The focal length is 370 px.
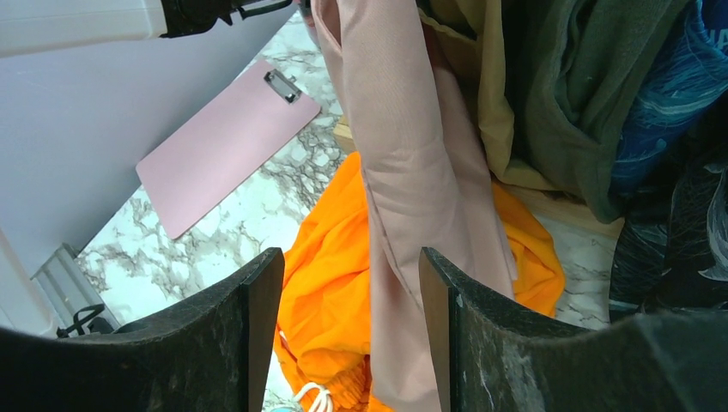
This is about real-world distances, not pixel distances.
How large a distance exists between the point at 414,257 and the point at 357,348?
0.443 ft

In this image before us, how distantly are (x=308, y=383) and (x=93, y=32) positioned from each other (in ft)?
1.217

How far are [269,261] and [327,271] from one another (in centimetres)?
23.1

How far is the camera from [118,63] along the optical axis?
585 mm

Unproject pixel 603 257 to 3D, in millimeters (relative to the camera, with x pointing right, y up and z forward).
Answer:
(237, -50, 368)

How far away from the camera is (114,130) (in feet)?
2.044

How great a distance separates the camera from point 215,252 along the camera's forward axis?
20.86 inches

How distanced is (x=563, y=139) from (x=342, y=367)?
25.6 cm

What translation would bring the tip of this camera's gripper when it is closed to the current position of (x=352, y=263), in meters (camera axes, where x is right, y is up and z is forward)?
(-0.007, -0.032, 0.199)

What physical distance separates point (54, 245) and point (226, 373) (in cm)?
74.2

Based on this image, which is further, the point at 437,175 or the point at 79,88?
the point at 79,88

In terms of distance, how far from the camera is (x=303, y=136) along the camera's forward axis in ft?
1.889

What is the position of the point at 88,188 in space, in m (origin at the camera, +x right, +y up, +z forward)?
(-0.475, 0.034, 0.631)

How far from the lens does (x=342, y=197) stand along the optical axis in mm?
416

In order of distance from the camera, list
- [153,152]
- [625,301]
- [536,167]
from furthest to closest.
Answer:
[153,152], [625,301], [536,167]

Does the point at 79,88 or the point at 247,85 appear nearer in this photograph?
the point at 79,88

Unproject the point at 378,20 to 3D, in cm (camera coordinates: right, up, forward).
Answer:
(0.5, 7.7, 15.3)

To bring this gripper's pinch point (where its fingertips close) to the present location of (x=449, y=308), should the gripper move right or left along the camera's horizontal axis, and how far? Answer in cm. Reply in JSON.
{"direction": "right", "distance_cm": 2.6}

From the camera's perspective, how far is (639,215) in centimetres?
30.0

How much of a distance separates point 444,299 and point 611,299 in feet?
0.993

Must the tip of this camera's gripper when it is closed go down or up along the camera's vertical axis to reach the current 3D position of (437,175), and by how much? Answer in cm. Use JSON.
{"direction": "up", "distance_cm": 3.6}

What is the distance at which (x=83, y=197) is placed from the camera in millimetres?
632

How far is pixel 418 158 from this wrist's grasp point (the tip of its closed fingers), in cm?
6.5

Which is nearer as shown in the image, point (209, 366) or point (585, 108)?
point (209, 366)

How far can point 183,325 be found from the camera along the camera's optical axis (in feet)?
0.239

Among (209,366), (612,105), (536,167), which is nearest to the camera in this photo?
(209,366)

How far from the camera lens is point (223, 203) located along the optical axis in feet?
1.859
